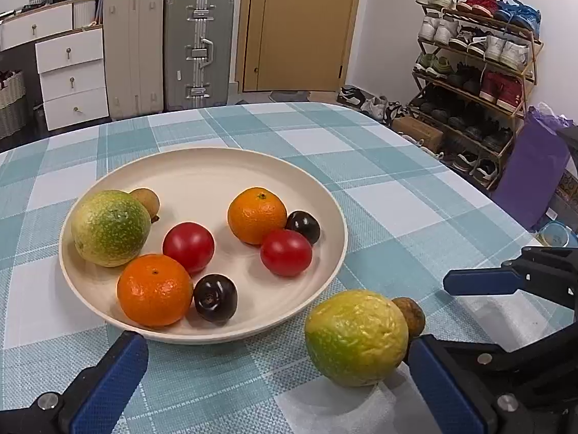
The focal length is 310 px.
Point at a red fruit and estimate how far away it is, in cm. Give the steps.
Pixel: (188, 242)
Opposite edges: (170, 230), (210, 260)
Size in the image = √((210 − 170)² + (260 − 230)²) = 50 px
Real size ≈ 3.6 cm
Distance = focal length × real size / size in the image = 310 × 3.6 / 50 = 22.3 cm
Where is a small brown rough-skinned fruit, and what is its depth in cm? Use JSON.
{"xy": [415, 318], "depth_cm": 18.5}
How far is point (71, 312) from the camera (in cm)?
18.9
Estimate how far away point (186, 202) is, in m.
0.290
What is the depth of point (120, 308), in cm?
19.1
